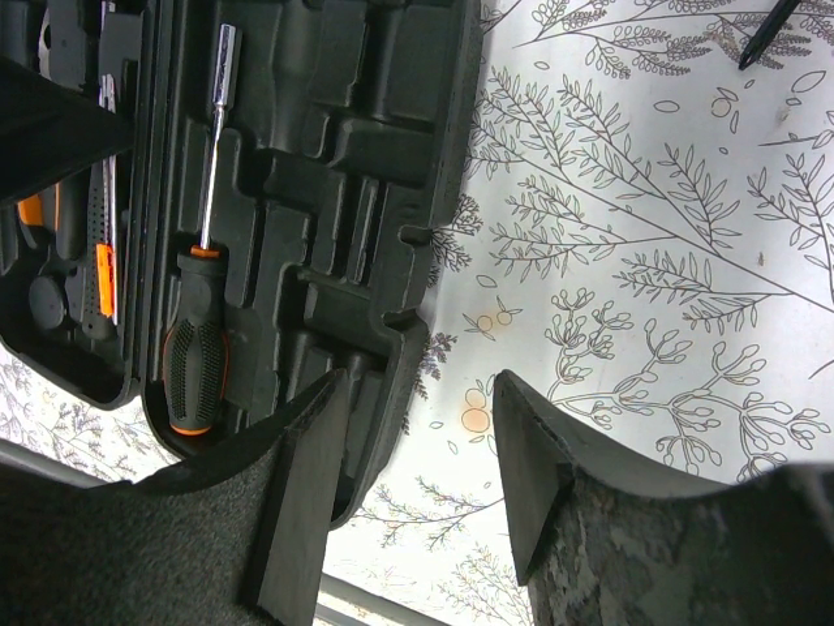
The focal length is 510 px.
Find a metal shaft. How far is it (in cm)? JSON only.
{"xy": [230, 42], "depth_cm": 22.1}
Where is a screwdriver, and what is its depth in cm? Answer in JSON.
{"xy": [196, 355], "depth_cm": 24.8}
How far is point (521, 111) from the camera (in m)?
0.194
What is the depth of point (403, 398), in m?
0.219
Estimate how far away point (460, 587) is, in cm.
23.9
